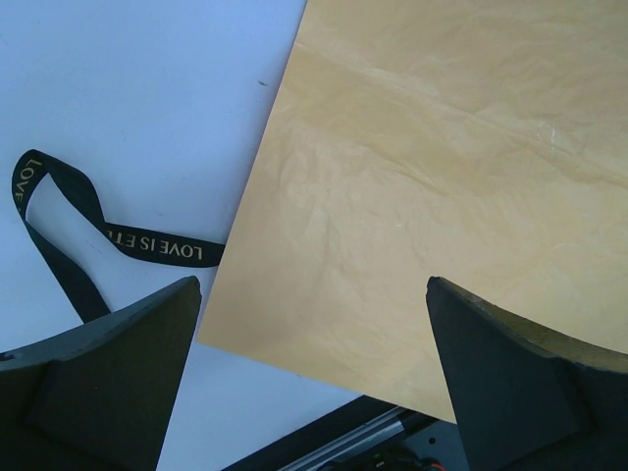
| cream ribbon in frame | no |
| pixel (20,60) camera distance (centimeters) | 27.9 |
